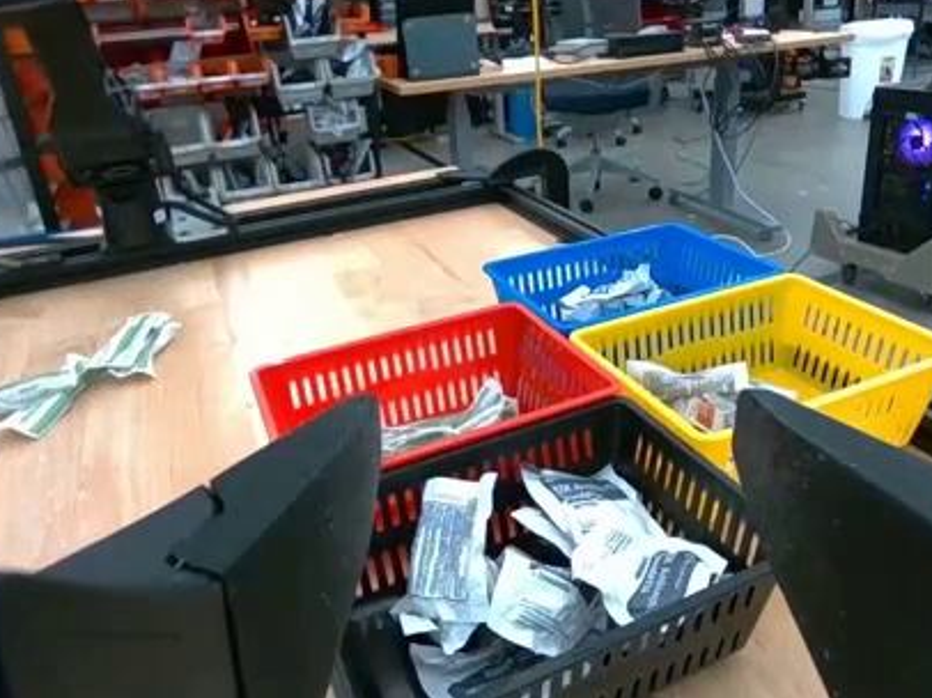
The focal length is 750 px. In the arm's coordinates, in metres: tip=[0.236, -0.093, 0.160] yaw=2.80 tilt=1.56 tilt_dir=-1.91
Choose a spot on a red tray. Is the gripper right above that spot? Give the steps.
Red tray: pixel (421, 366)
Where the gripper would land: below the image
Offset right in the image ≈ -0.055 m
Offset up in the image ≈ 0.272 m
Image right, in the arm's axes = (cos(yaw), sin(yaw)) = (cos(2.80), sin(2.80)) = (-0.942, 0.335)
Image up, in the arm's axes = (-sin(yaw), cos(yaw)) = (-0.335, -0.942)
Move = offset right * image right + offset up * image up = -0.055 * (-0.942, 0.335) + 0.272 * (-0.335, -0.942) = (-0.039, -0.275) m
Goal = tip + move = (0.236, -0.093) + (-0.039, -0.275) = (0.197, -0.368) m
Distance to move = sqrt((-0.039)^2 + (-0.275)^2) = 0.278 m
Lined up (within 0.02 m)? 0.278 >= 0.02, so no
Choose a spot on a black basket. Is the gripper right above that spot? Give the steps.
Black basket: pixel (634, 657)
Where the gripper would land: below the image
Offset right in the image ≈ 0.026 m
Offset up in the image ≈ 0.085 m
Image right, in the arm's axes = (cos(yaw), sin(yaw)) = (cos(2.80), sin(2.80)) = (-0.942, 0.335)
Image up, in the arm's axes = (-sin(yaw), cos(yaw)) = (-0.335, -0.942)
Move = offset right * image right + offset up * image up = 0.026 * (-0.942, 0.335) + 0.085 * (-0.335, -0.942) = (-0.053, -0.071) m
Goal = tip + move = (0.236, -0.093) + (-0.053, -0.071) = (0.183, -0.164) m
Distance to move = sqrt((-0.053)^2 + (-0.071)^2) = 0.089 m
Lined up (within 0.02 m)? 0.089 >= 0.02, so no
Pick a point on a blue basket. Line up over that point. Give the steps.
Blue basket: pixel (696, 262)
Where the gripper would land: below the image
Offset right in the image ≈ 0.123 m
Offset up in the image ≈ 0.382 m
Image right, in the arm's axes = (cos(yaw), sin(yaw)) = (cos(2.80), sin(2.80)) = (-0.942, 0.335)
Image up, in the arm's axes = (-sin(yaw), cos(yaw)) = (-0.335, -0.942)
Move = offset right * image right + offset up * image up = 0.123 * (-0.942, 0.335) + 0.382 * (-0.335, -0.942) = (-0.244, -0.319) m
Goal = tip + move = (0.236, -0.093) + (-0.244, -0.319) = (-0.008, -0.412) m
Distance to move = sqrt((-0.244)^2 + (-0.319)^2) = 0.402 m
Lined up before the move (within 0.02 m)? 0.402 >= 0.02, so no
